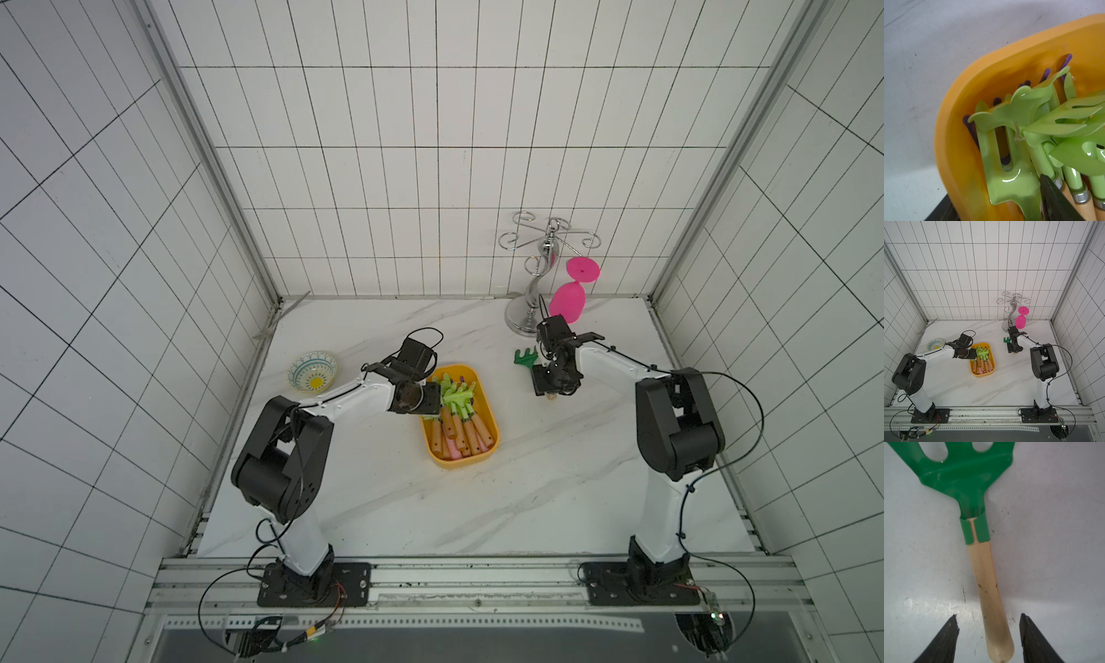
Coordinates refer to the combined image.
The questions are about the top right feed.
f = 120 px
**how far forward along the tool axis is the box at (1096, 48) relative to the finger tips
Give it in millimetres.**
42 mm

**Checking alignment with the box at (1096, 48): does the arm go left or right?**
Right

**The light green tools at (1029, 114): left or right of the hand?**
Right

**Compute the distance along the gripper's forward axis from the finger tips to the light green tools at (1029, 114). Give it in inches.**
0.9 in

